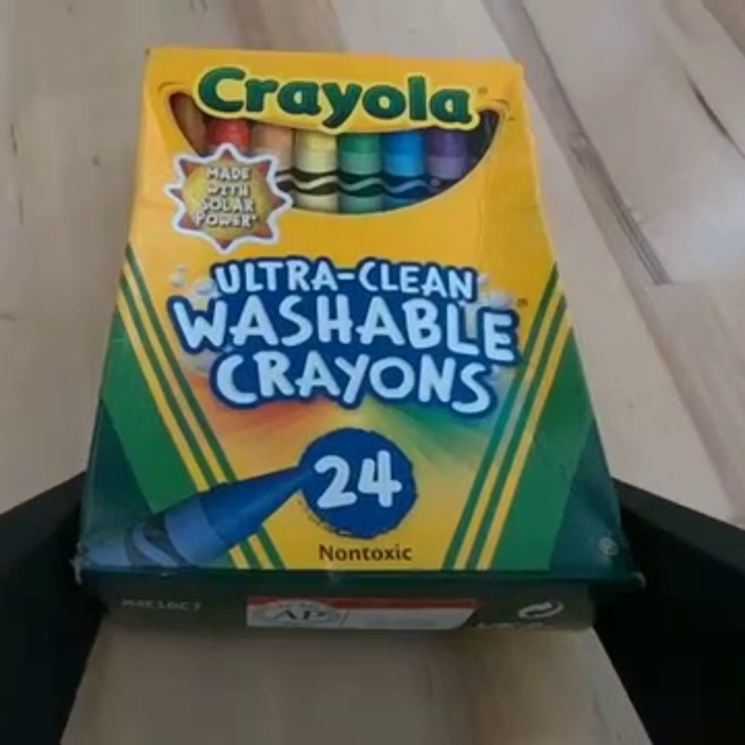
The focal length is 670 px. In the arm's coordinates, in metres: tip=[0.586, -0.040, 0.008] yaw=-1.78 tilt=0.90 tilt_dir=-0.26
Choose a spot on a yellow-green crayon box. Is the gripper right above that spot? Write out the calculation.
Yellow-green crayon box: pixel (346, 472)
Going straight down, the gripper lands at: (349, 493)
Error right in the picture: about -0.004 m
Error up in the picture: about -0.006 m (measured in the arm's xy plane; from this camera angle, the point appears above the landing spot)
Picture right, in the arm's axes = (cos(yaw), sin(yaw)) = (cos(-1.78), sin(-1.78)) = (-0.208, -0.978)
Picture up, in the arm's axes = (-sin(yaw), cos(yaw)) = (0.978, -0.208)
Move = error right * picture right + error up * picture up = -0.004 * (-0.208, -0.978) + (-0.006) * (0.978, -0.208) = (-0.005, 0.005) m
Goal = tip + move = (0.586, -0.040) + (-0.005, 0.005) = (0.581, -0.035) m
Length of the move = sqrt((-0.005)^2 + 0.005^2) = 0.007 m
Lined up (within 0.02 m)? 0.007 < 0.02, so yes
